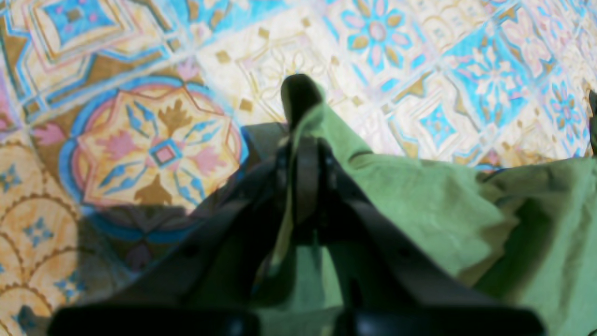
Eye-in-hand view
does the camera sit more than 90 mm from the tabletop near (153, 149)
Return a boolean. True
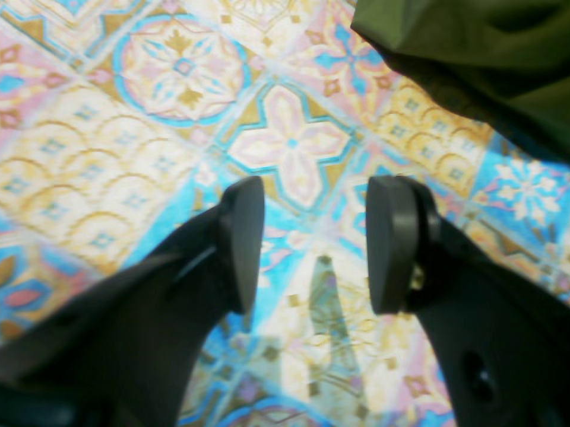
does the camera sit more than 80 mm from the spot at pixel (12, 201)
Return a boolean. True
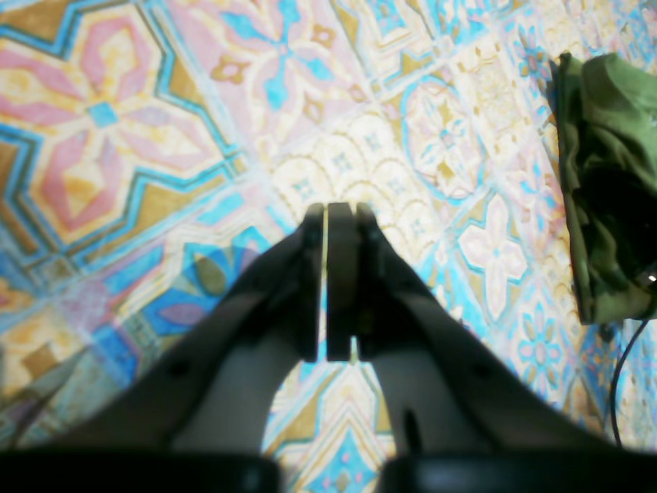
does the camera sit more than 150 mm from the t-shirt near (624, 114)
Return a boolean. True
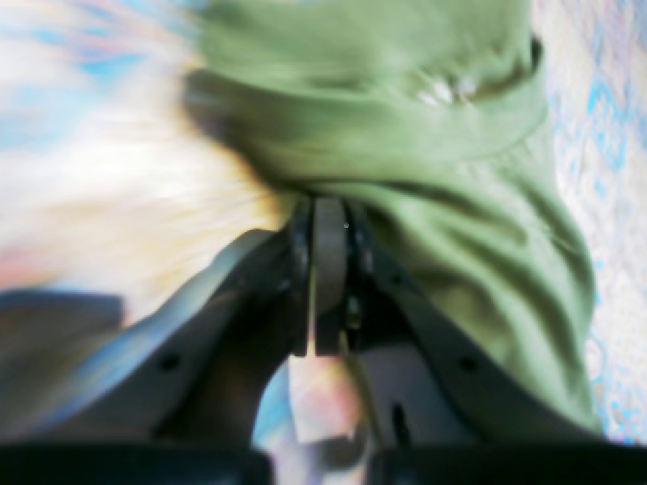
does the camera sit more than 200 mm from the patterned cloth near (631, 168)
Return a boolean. True
